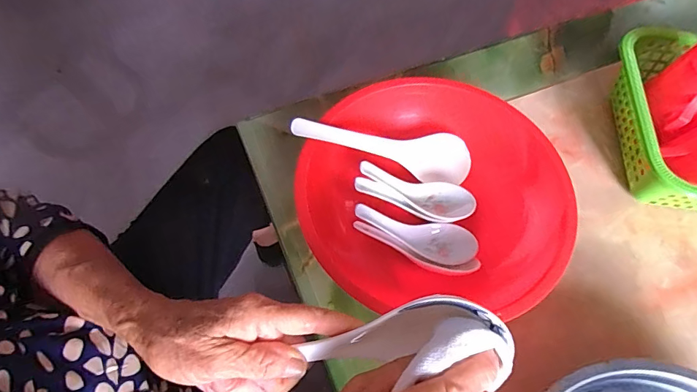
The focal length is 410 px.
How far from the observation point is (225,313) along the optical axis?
24.8 centimetres

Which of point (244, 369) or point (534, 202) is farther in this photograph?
point (534, 202)

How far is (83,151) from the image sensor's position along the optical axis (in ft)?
5.410

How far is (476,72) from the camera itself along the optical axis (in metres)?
0.541

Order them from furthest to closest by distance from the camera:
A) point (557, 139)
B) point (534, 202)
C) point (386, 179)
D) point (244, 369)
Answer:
1. point (557, 139)
2. point (386, 179)
3. point (534, 202)
4. point (244, 369)

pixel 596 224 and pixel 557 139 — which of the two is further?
pixel 557 139

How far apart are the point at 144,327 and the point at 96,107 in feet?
5.359

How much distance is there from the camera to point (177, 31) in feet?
5.151

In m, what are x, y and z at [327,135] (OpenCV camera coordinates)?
(-0.020, -0.058, 0.399)

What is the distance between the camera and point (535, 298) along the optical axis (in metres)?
0.336

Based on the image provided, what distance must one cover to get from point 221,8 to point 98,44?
0.573 m

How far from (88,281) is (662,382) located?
43.9cm

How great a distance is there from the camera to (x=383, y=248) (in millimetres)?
417

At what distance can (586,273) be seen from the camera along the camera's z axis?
42.8cm

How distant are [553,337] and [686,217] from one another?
0.731 feet

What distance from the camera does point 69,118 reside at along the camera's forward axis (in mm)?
1581

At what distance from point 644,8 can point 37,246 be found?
2.665ft

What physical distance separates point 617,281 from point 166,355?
426 mm

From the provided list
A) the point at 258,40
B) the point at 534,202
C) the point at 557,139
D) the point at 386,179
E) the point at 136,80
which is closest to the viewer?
the point at 534,202

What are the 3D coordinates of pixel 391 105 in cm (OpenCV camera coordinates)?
(4.6, -9.6, 44.0)

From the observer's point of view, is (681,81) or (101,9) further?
(101,9)

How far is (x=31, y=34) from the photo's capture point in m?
1.467

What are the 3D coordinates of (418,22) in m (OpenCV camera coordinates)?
(0.233, -0.580, 1.377)
